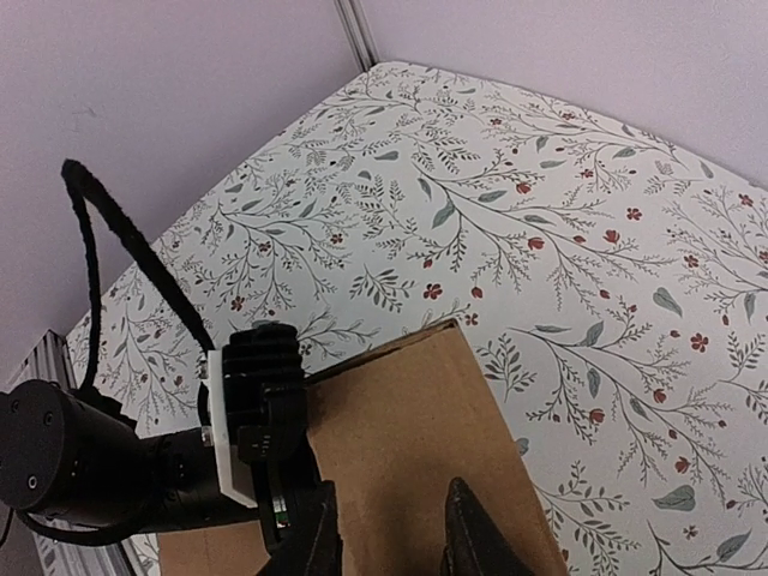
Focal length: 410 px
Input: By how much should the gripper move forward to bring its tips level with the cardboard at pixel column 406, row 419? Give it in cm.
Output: 2.9 cm
